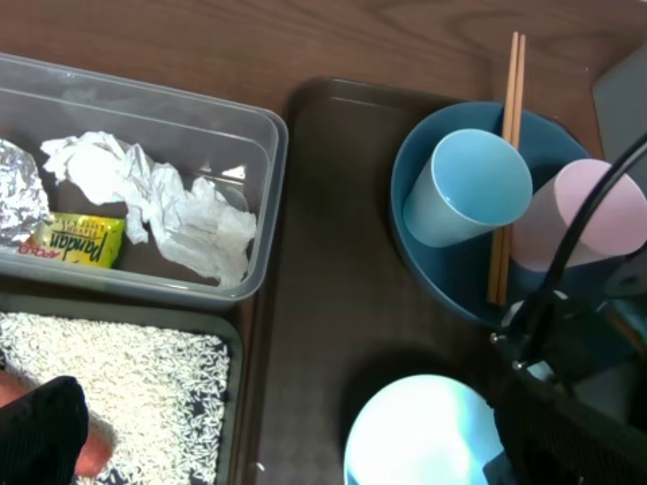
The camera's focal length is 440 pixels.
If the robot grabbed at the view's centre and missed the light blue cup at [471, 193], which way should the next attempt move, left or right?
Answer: right
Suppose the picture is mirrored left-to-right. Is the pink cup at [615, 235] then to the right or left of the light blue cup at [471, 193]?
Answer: left
